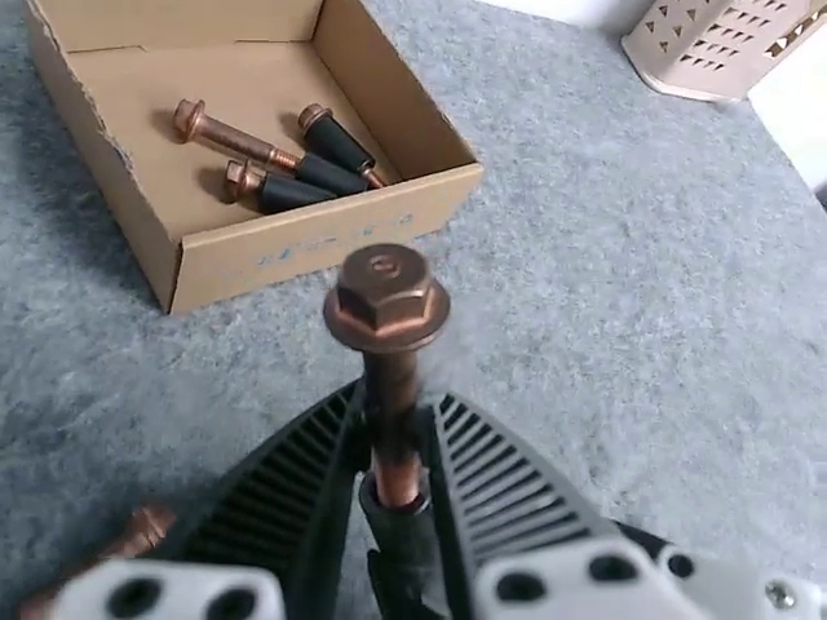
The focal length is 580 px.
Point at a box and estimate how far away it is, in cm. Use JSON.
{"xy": [119, 61], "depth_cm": 28.0}
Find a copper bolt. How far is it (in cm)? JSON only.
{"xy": [385, 309], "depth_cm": 9.5}
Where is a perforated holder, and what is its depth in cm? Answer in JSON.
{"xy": [707, 51], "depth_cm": 48.9}
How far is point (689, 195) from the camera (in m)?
0.435
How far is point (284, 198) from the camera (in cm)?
25.9
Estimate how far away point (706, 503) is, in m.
0.295
